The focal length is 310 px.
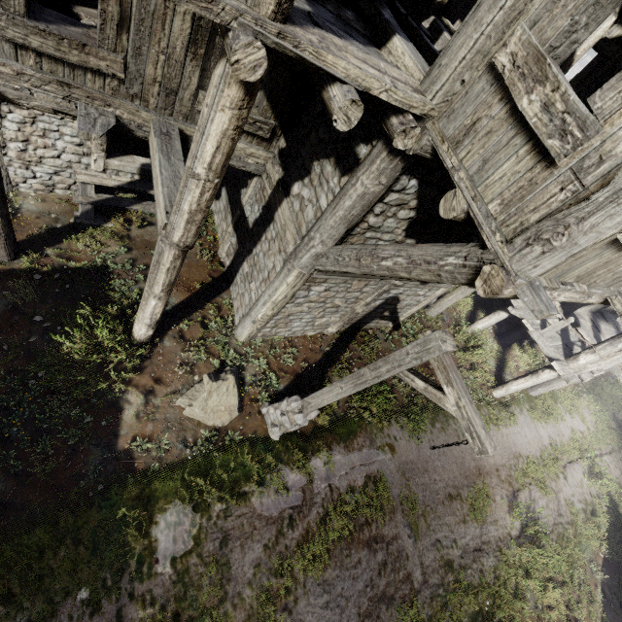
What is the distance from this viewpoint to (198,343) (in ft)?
24.8

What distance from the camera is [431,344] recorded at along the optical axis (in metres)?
4.02

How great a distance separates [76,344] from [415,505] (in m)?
8.45

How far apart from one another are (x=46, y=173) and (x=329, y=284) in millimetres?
7618

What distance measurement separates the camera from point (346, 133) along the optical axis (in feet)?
15.3

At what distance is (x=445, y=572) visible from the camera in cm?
723

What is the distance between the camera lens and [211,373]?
6.77 meters

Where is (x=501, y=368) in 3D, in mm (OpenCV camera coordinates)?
(7637, 2324, 12500)

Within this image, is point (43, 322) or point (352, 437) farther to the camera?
point (352, 437)

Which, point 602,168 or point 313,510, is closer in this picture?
point 602,168

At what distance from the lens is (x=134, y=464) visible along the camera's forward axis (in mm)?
5957

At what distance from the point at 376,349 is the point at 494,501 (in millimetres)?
5351

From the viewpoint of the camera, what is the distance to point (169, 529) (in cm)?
550

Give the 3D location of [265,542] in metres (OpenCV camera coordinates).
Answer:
(-0.87, 4.46, 5.99)

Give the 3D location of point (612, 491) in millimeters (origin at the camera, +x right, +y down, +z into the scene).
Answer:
(11583, 6920, 11938)

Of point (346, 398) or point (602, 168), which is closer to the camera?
point (602, 168)

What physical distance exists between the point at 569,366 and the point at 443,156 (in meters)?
9.66

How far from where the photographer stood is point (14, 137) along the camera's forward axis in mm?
6848

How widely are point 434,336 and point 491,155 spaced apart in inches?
81.4

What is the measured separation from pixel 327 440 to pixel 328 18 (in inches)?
299

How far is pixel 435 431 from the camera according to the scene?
9133 millimetres

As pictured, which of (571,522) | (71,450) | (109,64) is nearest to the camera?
(109,64)

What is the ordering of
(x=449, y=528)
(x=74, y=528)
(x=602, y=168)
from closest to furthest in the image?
(x=602, y=168)
(x=74, y=528)
(x=449, y=528)
